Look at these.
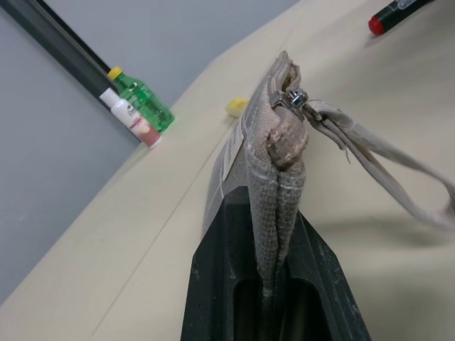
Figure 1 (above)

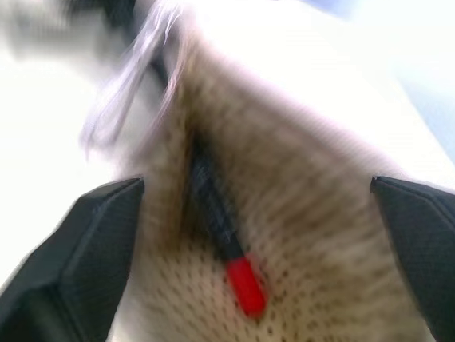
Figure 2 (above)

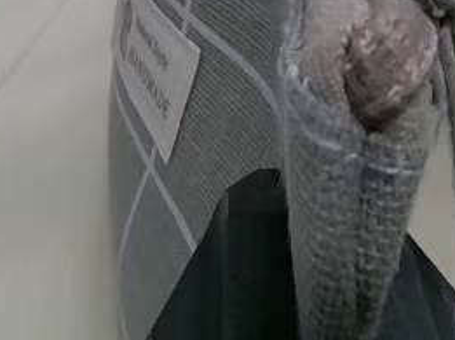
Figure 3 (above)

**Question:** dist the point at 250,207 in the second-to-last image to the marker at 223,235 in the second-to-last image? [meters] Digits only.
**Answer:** 0.021

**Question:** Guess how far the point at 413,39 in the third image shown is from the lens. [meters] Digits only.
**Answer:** 0.064

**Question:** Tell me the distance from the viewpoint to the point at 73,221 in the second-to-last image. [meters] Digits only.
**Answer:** 0.068

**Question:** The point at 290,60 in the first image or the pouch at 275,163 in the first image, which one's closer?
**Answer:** pouch at 275,163 in the first image

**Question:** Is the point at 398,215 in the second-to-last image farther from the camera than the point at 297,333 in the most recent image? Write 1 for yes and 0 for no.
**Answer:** 1

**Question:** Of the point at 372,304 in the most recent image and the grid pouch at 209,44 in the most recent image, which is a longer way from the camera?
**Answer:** grid pouch at 209,44 in the most recent image

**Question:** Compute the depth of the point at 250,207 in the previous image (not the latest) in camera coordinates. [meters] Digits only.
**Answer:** 0.166

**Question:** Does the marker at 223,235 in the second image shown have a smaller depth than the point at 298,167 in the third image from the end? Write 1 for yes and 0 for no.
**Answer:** 0

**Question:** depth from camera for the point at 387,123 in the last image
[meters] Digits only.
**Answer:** 0.061

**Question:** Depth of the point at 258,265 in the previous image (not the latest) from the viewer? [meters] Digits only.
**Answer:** 0.167

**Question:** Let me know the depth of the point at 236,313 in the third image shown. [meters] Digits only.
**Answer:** 0.063

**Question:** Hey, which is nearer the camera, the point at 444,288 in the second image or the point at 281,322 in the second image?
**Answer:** point at 444,288 in the second image

